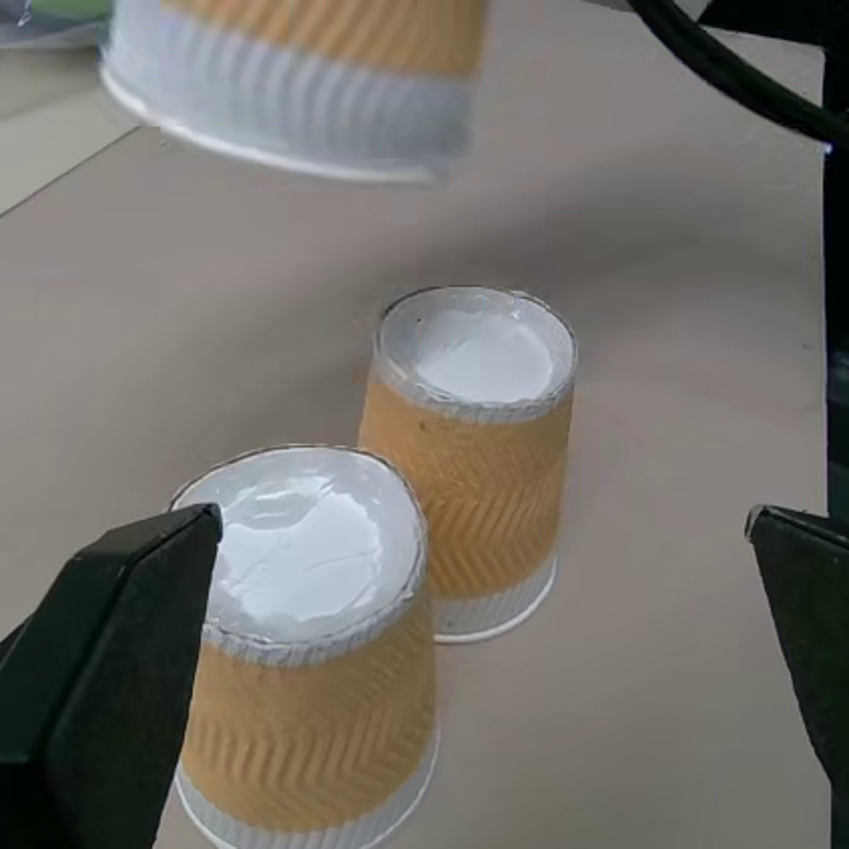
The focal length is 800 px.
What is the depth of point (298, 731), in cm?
15.3
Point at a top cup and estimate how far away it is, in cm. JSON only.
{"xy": [326, 87], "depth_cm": 13.1}
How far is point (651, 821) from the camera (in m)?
0.200
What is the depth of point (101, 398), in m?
0.296
